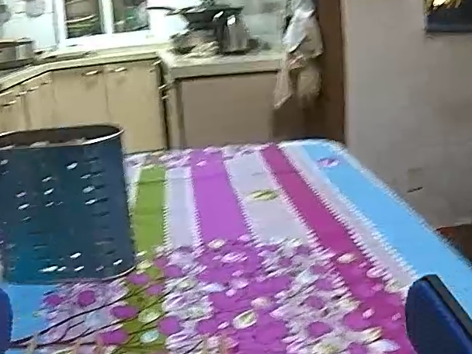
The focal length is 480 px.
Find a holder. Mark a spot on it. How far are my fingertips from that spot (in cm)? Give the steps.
Where the fingertips would meet: at (213, 287), depth ≈ 12.9 cm
Holder: at (60, 209), depth ≈ 42.9 cm
Forward = object depth - fingertip depth = 42.9 - 12.9 = 30.0 cm
Right of the fingertips ≈ -14.1 cm
Down from the fingertips ≈ 1.4 cm
Total distance = √(forward² + right² + down²) = √(30.0² + (-14.1)² + 1.4²) = 33.2 cm
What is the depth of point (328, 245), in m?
0.489
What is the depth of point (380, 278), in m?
0.417
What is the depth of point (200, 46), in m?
2.323
